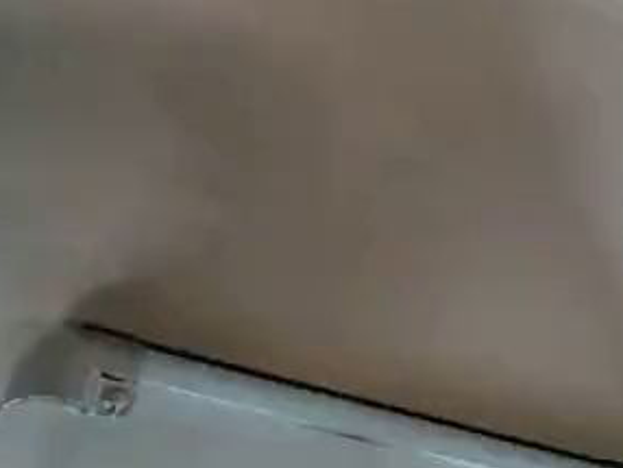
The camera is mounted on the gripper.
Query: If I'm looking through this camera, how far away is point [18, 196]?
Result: 152 mm
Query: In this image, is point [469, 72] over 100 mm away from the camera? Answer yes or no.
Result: Yes
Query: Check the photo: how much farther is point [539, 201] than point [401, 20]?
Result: 23 mm
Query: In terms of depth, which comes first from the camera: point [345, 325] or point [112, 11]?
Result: Point [112, 11]
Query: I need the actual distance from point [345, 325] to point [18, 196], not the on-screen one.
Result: 69 mm
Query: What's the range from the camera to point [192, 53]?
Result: 133 mm
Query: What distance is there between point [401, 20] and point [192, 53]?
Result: 33 mm
